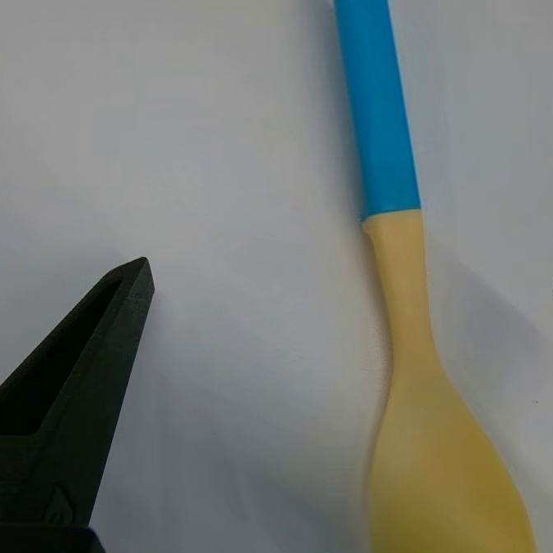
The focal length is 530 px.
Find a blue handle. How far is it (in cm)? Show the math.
Location: (391, 166)
Edges: (350, 109), (403, 102)
Size in the image = √((403 − 350)² + (109 − 102)²) = 53 px
Physical size ≈ 1.5 cm
Depth = focal length × physical size ÷ size in the image = 530 × 1.5 ÷ 53 = 15.0 cm
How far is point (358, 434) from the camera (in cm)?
14.7
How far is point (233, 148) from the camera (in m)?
0.159
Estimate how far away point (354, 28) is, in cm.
14.8
